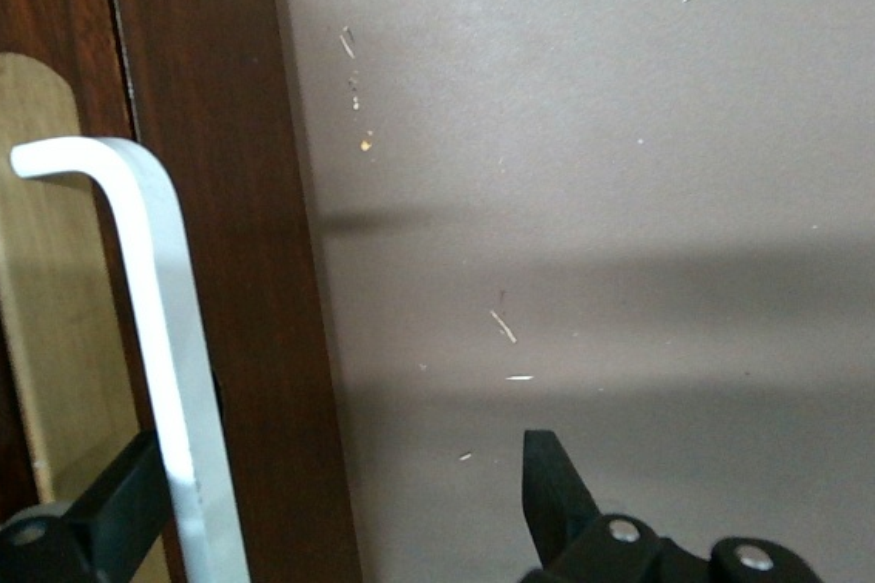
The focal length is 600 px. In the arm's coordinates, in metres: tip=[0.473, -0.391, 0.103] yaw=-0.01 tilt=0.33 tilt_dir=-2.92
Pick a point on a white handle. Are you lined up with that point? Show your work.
White handle: pixel (136, 182)
Spot straight below the gripper: (441, 319)
Gap right in the picture ≈ -0.030 m
Gap up in the picture ≈ 0.077 m
Picture right, in the arm's axes = (cos(yaw), sin(yaw)) = (cos(-0.01), sin(-0.01)) = (1.000, -0.010)
Picture up, in the arm's axes = (-sin(yaw), cos(yaw)) = (0.010, 1.000)
Move = gap right × picture right + gap up × picture up = -0.030 × (1.000, -0.010) + 0.077 × (0.010, 1.000) = (-0.029, 0.077) m
New position = tip + move = (0.473, -0.391) + (-0.029, 0.077) = (0.444, -0.314) m
Distance to move = √((-0.029)² + 0.077²) = 0.082 m
Lined up (within 0.02 m)? 0.082 ≥ 0.02, so no
